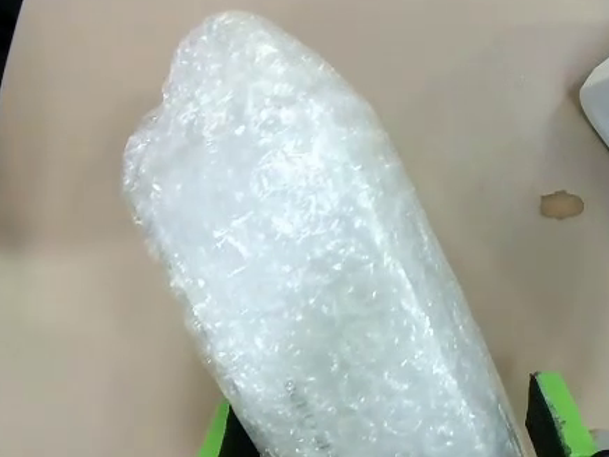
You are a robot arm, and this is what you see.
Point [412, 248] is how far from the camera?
98 millimeters.
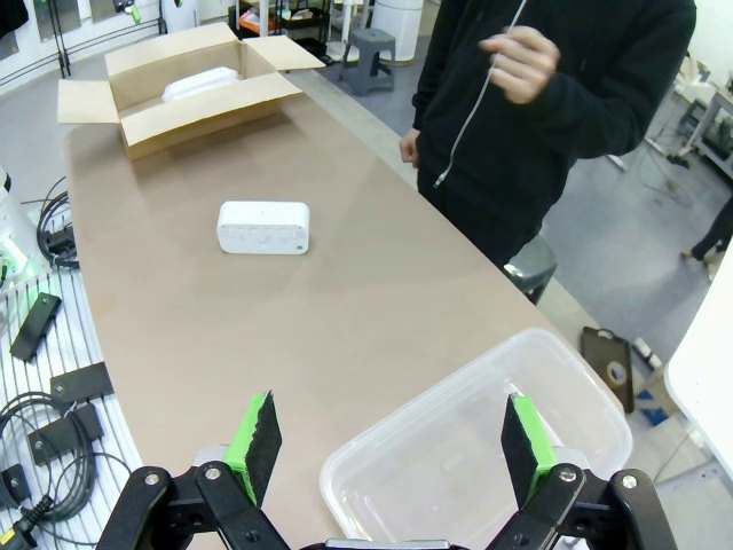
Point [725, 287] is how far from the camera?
763 millimeters.
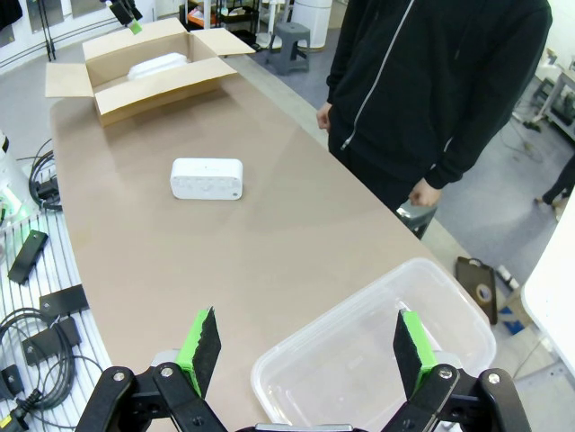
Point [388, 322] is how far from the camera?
518 millimeters.
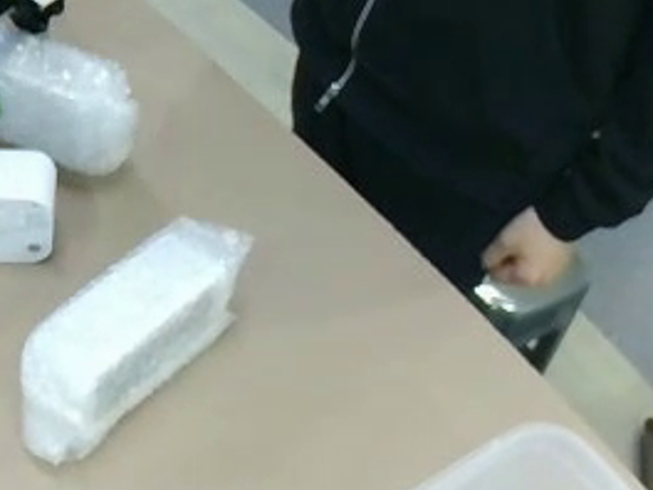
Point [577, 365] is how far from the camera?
1941 millimeters.
